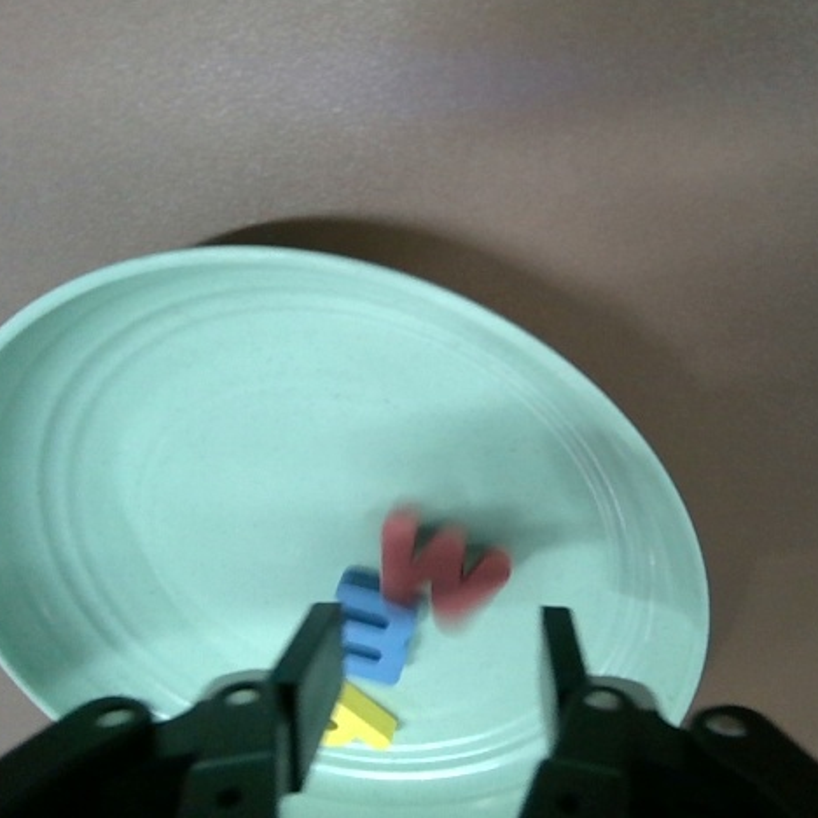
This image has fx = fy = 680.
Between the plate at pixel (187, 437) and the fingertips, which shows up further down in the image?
The fingertips are further down in the image.
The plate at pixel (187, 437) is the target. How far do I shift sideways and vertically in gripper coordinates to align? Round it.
Go 7 centimetres to the left and 5 centimetres up.
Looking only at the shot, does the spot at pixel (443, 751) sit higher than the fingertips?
No.
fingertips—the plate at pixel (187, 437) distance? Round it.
Close to 9 centimetres.
